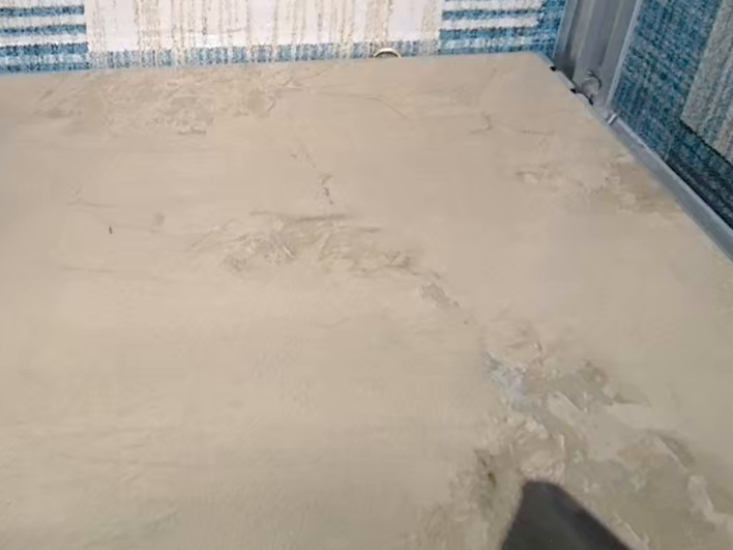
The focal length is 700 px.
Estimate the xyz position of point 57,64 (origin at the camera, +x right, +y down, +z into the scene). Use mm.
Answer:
(-222, -140, 461)

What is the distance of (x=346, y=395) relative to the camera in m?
0.28

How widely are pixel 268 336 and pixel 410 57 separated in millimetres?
255

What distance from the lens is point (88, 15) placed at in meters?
0.45

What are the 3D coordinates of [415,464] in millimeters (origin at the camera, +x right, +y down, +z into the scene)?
(12, 57, 262)

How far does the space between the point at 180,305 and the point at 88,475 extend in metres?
0.08

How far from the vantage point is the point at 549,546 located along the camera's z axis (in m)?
0.10

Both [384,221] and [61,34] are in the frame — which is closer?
[384,221]

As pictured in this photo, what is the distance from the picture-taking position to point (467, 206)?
37.0 centimetres

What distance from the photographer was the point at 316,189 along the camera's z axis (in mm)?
363

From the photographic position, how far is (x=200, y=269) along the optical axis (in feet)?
1.02

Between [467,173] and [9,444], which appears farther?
[467,173]

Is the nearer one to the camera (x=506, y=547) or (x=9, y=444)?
(x=506, y=547)

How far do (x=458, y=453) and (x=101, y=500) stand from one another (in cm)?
12.1

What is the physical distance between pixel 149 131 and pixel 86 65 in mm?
133

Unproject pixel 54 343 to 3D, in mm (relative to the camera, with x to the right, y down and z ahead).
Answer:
(-125, 27, 269)

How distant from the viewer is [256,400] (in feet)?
0.88

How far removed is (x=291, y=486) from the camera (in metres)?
0.25

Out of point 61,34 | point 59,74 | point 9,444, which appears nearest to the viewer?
point 9,444

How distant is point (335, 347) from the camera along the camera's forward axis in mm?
292

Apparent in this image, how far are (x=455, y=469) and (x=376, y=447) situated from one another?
25 millimetres

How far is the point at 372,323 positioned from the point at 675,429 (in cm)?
10.5

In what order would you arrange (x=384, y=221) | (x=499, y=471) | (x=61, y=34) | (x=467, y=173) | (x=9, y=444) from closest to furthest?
(x=9, y=444) → (x=499, y=471) → (x=384, y=221) → (x=467, y=173) → (x=61, y=34)
